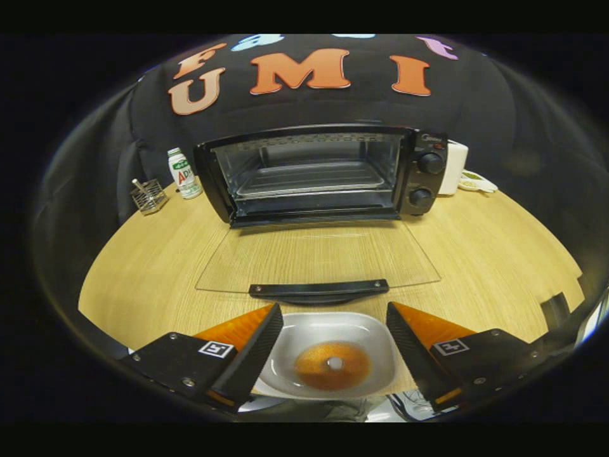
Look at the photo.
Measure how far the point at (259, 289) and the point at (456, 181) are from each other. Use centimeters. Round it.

47

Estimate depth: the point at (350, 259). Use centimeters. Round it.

28

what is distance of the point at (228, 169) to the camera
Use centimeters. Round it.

31

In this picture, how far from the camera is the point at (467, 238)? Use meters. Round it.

0.28

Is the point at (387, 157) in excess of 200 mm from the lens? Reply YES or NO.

YES

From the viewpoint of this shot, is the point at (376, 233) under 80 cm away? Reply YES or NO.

YES

